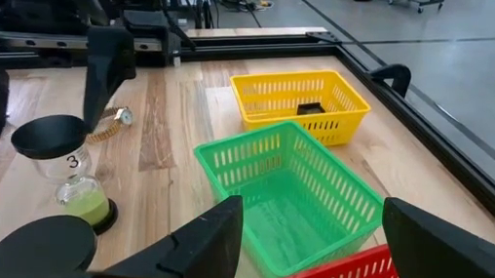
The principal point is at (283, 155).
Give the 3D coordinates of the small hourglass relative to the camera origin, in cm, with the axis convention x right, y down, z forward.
(-16.8, -1.2, 22.5)

